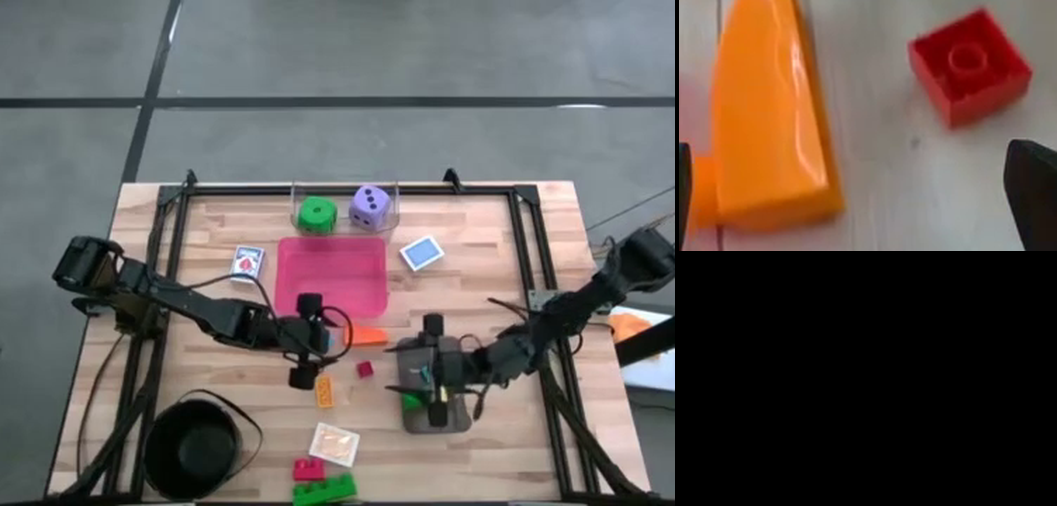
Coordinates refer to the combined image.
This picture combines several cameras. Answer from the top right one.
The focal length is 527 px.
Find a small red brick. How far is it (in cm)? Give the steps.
Position in the image: (970, 67)
Endpoints: (947, 24), (996, 112)
Span in the image = sqrt((996 - 947)^2 + (112 - 24)^2) = 101 px
True span ≈ 3.7 cm
Distance = focal length * true span / span in the image = 527 * 3.7 / 101 = 19.3 cm
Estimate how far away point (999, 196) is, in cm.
18.2
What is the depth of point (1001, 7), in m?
0.218
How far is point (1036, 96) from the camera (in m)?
0.196
